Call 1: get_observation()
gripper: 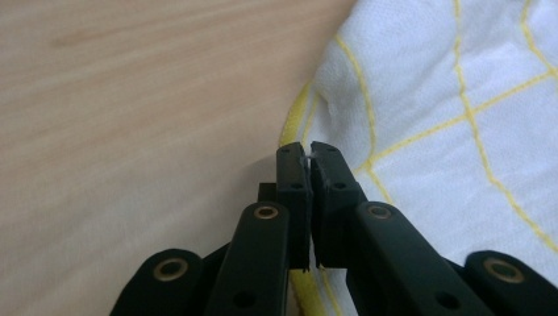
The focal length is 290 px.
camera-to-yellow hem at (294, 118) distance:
0.128 m.
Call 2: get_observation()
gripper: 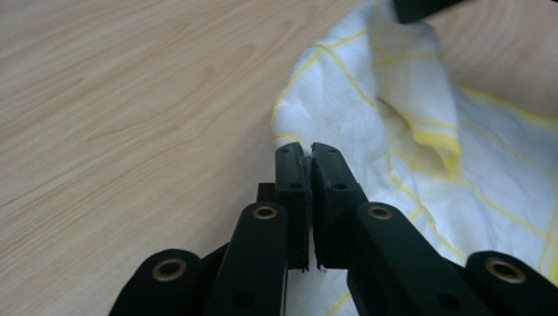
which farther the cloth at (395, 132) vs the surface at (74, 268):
The cloth at (395, 132).
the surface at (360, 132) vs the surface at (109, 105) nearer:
The surface at (360, 132).
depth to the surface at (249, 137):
0.185 m.
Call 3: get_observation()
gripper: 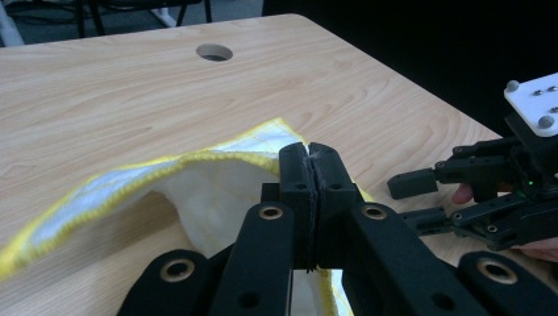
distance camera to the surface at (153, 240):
0.199 m.
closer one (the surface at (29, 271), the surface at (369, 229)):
The surface at (369, 229).
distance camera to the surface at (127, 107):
0.286 m.
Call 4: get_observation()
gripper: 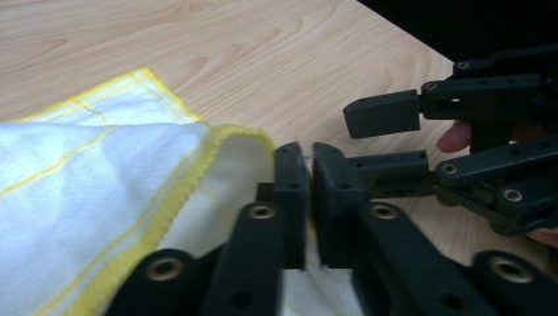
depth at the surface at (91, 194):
0.126 m.
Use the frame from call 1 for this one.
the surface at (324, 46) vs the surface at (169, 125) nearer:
The surface at (169, 125).
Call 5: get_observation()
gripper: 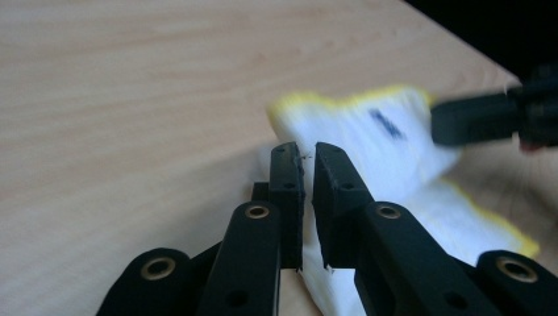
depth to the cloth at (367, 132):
0.148 m.
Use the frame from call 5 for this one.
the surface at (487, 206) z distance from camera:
0.208 m.
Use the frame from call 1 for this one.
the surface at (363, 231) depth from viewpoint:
0.065 m.
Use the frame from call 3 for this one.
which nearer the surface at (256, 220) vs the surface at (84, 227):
The surface at (256, 220).
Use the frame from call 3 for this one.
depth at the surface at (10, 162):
0.218 m.
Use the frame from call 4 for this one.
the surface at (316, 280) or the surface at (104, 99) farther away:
The surface at (104, 99).
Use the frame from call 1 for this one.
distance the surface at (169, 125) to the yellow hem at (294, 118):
0.054 m.
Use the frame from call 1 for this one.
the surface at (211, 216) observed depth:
0.107 m.
